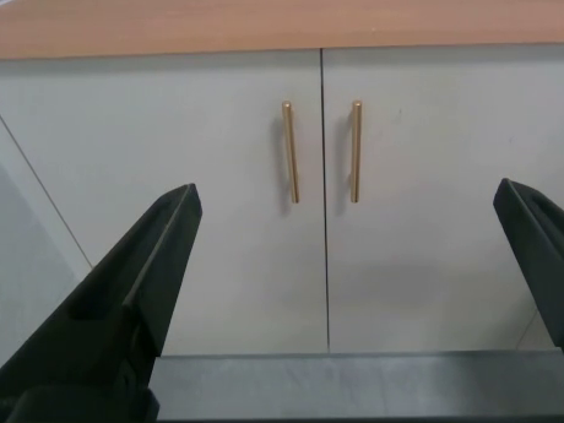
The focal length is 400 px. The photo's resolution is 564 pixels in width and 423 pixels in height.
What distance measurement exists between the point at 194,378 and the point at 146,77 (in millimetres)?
706

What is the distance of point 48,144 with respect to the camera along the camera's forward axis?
0.490 meters

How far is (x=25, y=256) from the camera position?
1.936ft

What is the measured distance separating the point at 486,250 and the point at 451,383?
0.425 metres

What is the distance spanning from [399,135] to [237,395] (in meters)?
0.688

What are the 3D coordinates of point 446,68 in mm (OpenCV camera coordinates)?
(170, -148, 393)

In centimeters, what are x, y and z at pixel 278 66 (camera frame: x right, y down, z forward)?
(-0.3, -14.7, 40.5)

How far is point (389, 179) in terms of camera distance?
493 mm

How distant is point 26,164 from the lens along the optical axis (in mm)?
515

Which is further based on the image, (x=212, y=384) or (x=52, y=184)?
(x=212, y=384)

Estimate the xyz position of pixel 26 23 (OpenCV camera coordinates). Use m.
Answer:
(-0.268, -0.197, 0.438)

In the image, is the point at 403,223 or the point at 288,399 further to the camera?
the point at 288,399

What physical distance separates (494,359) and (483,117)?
685 millimetres

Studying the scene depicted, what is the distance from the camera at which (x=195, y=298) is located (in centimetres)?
68.1

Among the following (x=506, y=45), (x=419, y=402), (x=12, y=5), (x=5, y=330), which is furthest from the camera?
(x=419, y=402)

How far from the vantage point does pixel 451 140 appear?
1.479 feet

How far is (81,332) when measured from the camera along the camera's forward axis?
0.247ft

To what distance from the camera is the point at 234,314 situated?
711 mm

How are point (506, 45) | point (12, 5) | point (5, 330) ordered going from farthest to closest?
point (5, 330) → point (12, 5) → point (506, 45)

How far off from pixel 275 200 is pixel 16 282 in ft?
1.258

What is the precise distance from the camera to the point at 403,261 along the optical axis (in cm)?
59.9

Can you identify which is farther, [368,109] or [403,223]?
[403,223]

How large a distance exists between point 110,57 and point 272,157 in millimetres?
196
